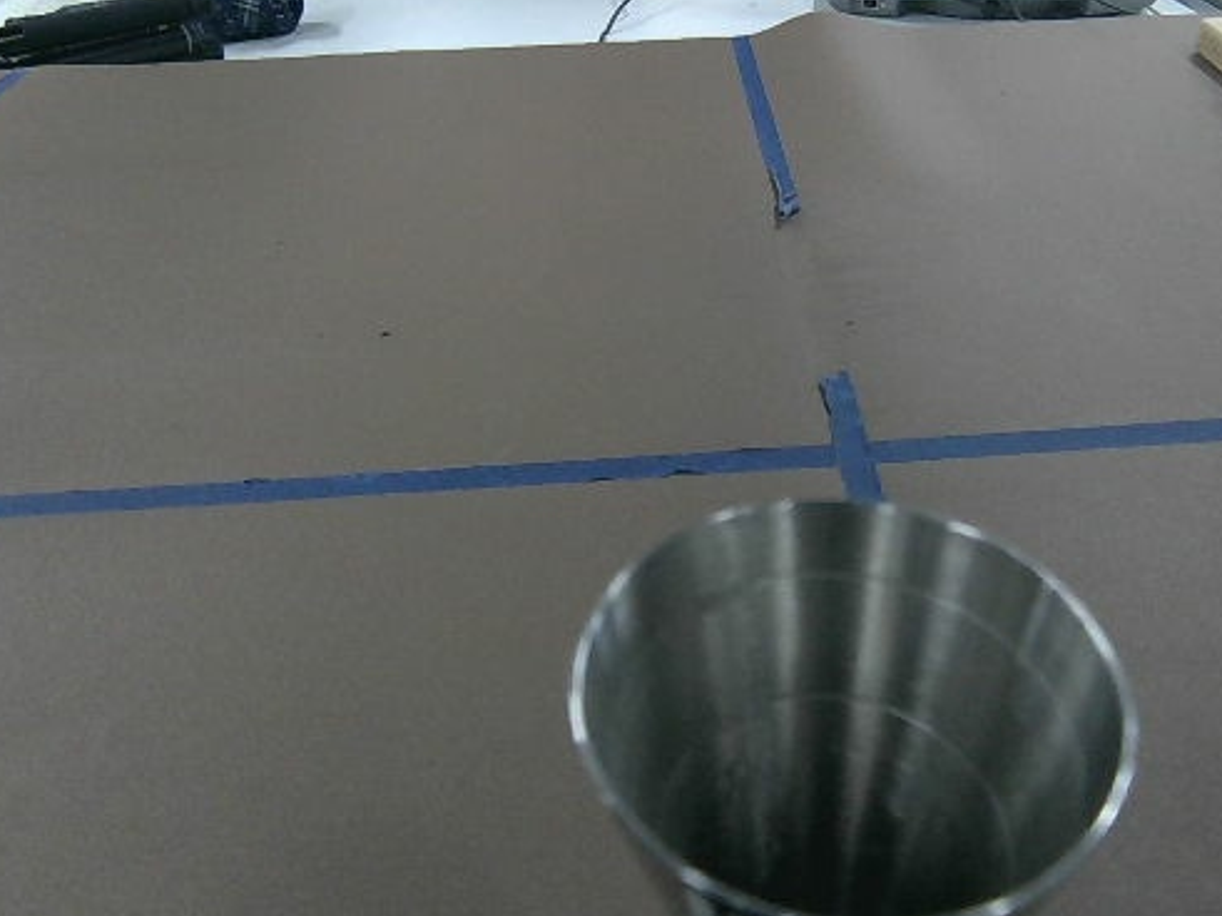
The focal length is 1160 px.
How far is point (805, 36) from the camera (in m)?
0.66
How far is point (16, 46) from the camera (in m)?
0.88
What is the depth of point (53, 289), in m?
0.43
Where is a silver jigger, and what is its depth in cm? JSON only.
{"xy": [857, 725], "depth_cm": 17.7}
